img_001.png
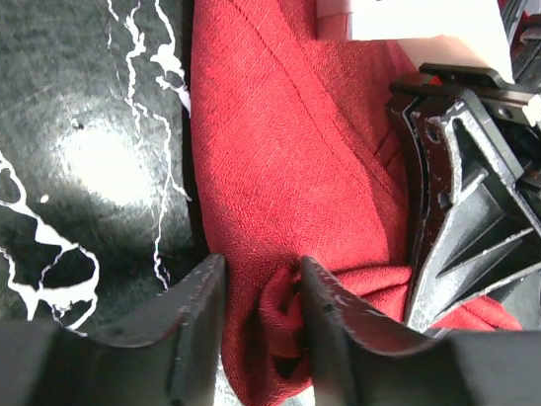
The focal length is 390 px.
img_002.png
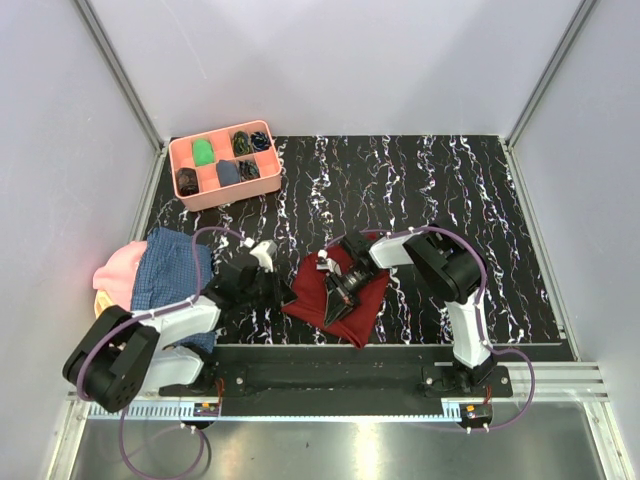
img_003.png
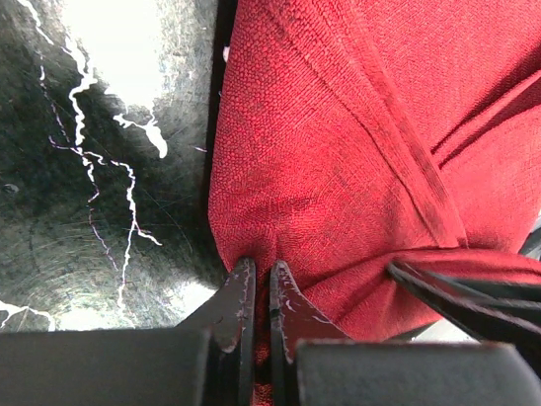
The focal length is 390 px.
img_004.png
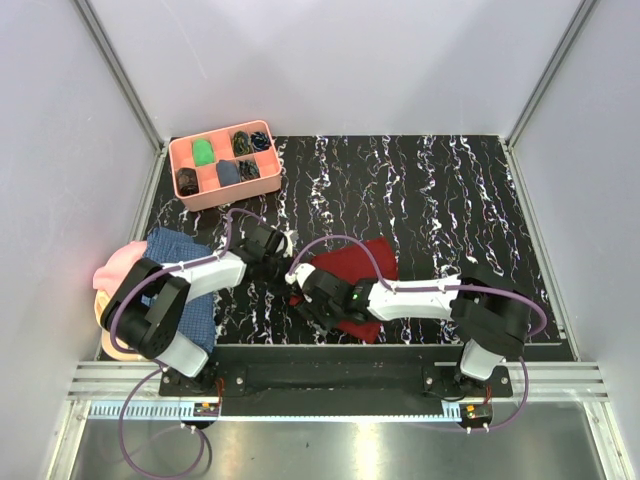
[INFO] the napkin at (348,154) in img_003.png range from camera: 6.1 inches
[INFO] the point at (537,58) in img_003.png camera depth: 7.5 inches
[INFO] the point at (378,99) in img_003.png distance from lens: 5.8 inches
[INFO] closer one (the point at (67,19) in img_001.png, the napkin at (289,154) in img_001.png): the point at (67,19) in img_001.png
